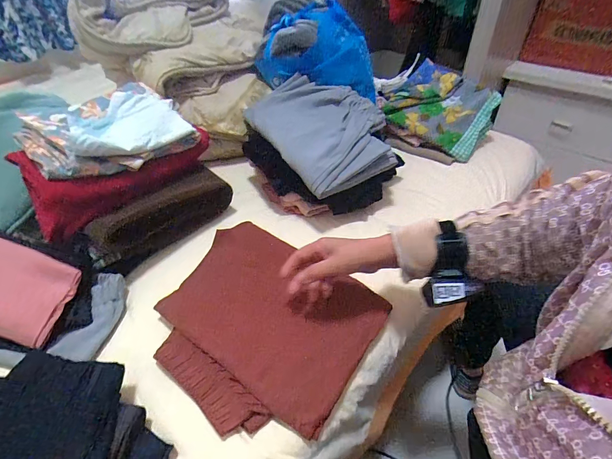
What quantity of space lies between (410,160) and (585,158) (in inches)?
35.42

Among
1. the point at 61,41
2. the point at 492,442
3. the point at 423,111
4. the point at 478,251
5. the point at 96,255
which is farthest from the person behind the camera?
the point at 61,41

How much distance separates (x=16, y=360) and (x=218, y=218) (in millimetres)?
345

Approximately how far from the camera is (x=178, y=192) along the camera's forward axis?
0.564 meters

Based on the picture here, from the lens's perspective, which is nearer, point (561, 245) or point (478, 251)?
point (561, 245)

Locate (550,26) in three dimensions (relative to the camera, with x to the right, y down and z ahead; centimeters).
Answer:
(83.1, -68.8, 112.1)

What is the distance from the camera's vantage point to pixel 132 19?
64.3cm

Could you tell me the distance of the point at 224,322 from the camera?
473 millimetres

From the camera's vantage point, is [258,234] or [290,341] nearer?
[290,341]

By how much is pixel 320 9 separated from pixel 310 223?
0.461 m

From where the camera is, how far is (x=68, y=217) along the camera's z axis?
0.489 metres

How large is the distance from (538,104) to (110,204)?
1435 mm

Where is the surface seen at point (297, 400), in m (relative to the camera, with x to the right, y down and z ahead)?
(-0.010, 0.211, 0.408)

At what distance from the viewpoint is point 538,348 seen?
0.808ft

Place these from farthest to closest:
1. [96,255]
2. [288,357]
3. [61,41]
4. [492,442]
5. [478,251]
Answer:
[61,41] → [96,255] → [288,357] → [478,251] → [492,442]

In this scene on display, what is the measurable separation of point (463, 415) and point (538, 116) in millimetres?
1092

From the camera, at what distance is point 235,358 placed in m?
0.436

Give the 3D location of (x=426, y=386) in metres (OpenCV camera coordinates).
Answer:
(0.305, 0.398, 0.839)

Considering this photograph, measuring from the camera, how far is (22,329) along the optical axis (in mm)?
433

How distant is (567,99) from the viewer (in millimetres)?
1204

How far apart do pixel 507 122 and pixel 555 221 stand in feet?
3.786

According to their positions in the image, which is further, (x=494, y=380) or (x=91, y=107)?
(x=91, y=107)

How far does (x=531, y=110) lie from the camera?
124.0 centimetres
